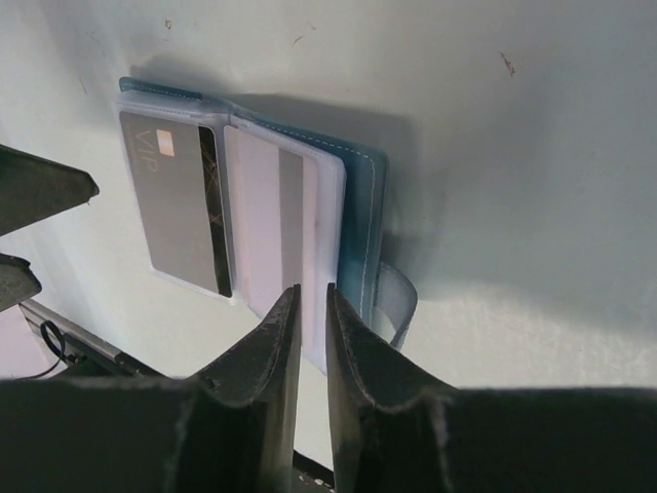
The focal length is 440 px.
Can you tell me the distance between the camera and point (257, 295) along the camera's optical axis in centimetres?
20.1

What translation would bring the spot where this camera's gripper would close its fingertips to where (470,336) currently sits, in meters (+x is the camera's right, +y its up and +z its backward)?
(0.055, -0.014, -0.005)

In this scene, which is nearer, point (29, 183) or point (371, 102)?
point (371, 102)

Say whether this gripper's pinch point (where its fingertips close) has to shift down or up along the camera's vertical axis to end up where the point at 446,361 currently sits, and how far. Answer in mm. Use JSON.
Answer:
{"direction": "down", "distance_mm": 26}

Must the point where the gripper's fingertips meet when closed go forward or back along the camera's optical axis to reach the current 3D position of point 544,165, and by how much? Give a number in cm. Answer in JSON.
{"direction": "back", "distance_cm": 3.3}

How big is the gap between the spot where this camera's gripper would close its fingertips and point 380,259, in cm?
3.2

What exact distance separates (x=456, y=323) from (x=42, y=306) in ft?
2.043

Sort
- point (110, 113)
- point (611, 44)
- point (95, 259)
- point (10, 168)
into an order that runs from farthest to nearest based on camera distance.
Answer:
point (95, 259), point (110, 113), point (10, 168), point (611, 44)

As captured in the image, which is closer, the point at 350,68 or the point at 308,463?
the point at 350,68

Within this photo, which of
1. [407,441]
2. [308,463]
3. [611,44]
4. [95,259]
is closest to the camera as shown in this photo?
[407,441]

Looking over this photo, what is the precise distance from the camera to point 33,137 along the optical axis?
0.349 meters

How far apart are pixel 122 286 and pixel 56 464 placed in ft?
1.185

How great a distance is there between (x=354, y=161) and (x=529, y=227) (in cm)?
5.6

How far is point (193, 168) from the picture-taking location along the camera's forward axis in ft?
0.612

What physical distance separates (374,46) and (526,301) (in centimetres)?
8.9

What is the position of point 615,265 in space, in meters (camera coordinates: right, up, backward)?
(0.074, -0.005, -0.115)

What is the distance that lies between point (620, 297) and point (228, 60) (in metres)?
0.155

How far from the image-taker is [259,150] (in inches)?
6.36

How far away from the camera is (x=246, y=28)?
16.0 cm

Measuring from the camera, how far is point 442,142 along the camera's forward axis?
0.131 m

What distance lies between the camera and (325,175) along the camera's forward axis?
5.58 inches

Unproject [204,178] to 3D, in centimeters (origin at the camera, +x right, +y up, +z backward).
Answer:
(-5.2, 2.9, -18.6)

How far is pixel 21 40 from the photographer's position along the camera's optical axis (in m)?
0.287

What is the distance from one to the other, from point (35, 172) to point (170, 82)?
0.081 meters

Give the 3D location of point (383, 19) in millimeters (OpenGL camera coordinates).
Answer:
(16, 65, -127)

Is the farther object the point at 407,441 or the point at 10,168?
the point at 10,168

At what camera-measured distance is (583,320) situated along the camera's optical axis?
12.7 centimetres
